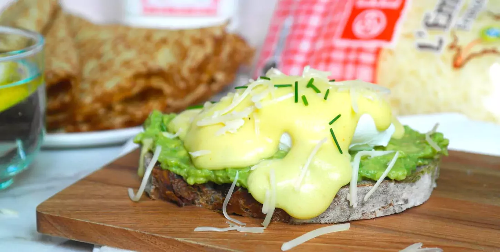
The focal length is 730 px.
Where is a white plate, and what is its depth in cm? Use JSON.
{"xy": [90, 138], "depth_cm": 44.5}
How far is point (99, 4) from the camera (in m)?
0.686
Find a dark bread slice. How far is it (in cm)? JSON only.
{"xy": [334, 212], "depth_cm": 31.8}
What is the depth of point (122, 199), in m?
0.344
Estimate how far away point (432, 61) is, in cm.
48.9
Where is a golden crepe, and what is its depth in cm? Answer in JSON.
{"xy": [148, 70], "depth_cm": 49.0}
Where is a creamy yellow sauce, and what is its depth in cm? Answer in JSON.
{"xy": [300, 135], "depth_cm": 31.6}
